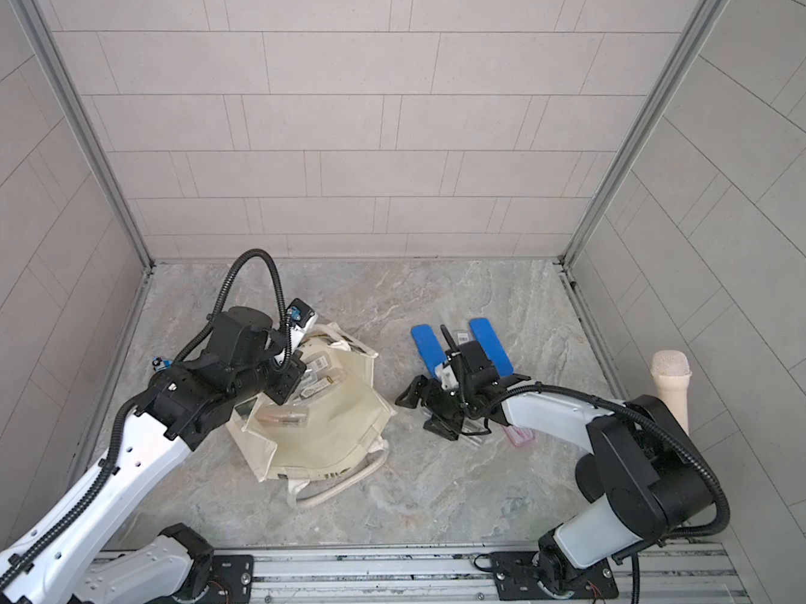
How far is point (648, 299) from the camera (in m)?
0.945
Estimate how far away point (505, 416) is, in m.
0.662
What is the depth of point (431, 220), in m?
1.156
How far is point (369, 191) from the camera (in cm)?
109.2
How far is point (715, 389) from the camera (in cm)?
78.5
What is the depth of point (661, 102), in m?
0.885
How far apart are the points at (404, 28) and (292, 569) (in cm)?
98.0
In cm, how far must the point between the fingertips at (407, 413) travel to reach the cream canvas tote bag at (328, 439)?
17.5
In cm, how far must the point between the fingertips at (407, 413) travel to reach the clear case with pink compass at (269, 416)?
27.7
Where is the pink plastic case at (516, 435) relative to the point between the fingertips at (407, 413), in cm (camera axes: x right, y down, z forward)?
21.5, 3.8, -2.0
